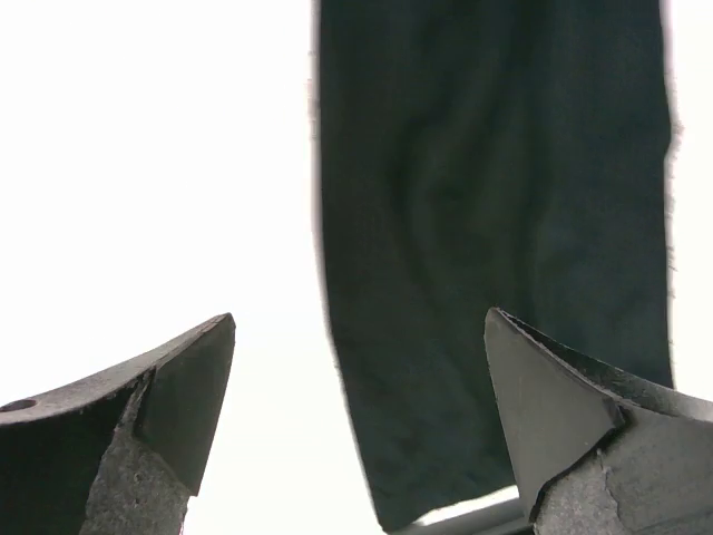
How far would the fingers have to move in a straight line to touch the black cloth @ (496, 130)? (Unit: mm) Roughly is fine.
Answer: 187 mm
